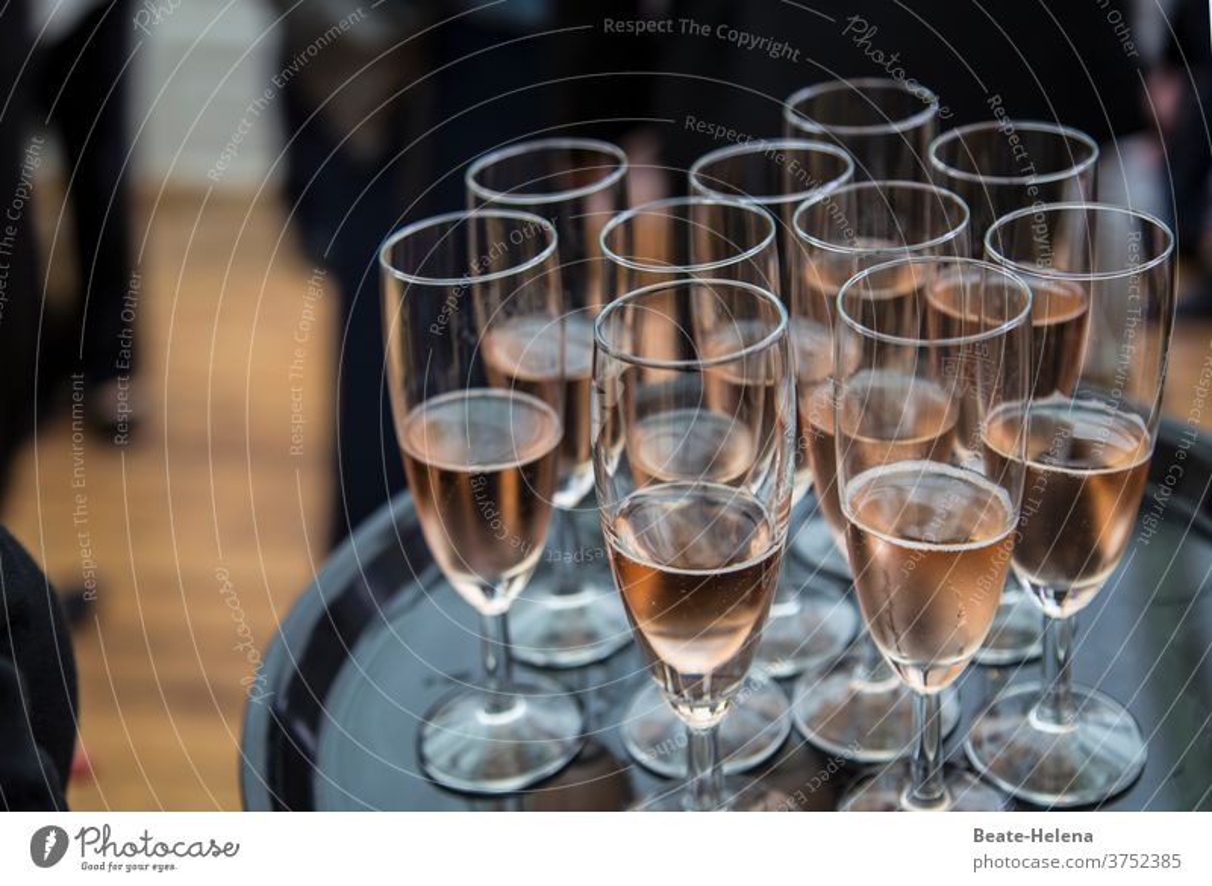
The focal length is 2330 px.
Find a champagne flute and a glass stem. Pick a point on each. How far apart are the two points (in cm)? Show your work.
Champagne flute: at (1080, 485), depth ≈ 68.3 cm
Glass stem: at (1058, 674), depth ≈ 73.0 cm
Difference in the image plane ≈ 6.0 cm
Depth difference = 73.0 − 68.3 = 4.7 cm
Total distance = √(difference in the image plane² + depth difference²) = √(6.0² + 4.7²) = 7.6 cm
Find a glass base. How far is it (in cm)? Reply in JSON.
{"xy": [1058, 748], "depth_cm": 71.9}
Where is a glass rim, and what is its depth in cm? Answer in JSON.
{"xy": [700, 361], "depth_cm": 62.9}
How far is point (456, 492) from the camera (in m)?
0.71
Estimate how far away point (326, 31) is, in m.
1.07
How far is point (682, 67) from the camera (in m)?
1.04
